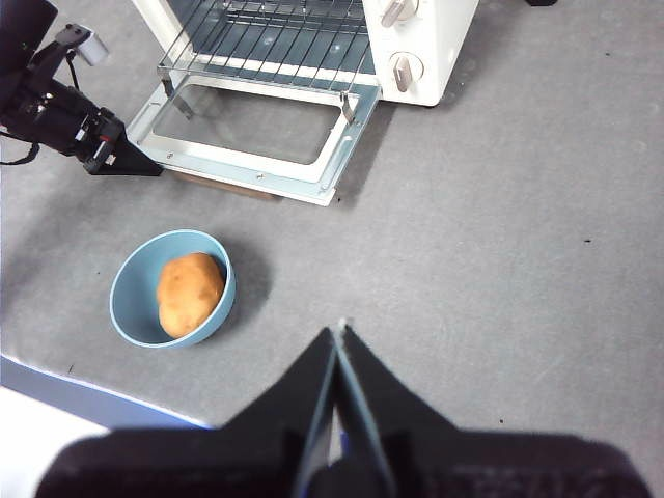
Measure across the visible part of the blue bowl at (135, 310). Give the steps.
True span ≈ 12.1 cm
Edge pixels: (111, 288), (234, 288)
Apparent span = 234 − 111 = 123 px
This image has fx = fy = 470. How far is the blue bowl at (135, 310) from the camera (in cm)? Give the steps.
Depth = focal length × true span / apparent span = 470 × 12.1 / 123 = 46.2 cm
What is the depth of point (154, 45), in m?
0.721
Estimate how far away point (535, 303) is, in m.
0.425
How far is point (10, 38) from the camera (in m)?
0.374
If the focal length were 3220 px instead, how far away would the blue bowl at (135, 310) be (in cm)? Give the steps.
Depth = focal length × true span / apparent span = 3220 × 12.1 / 123 = 316.8 cm
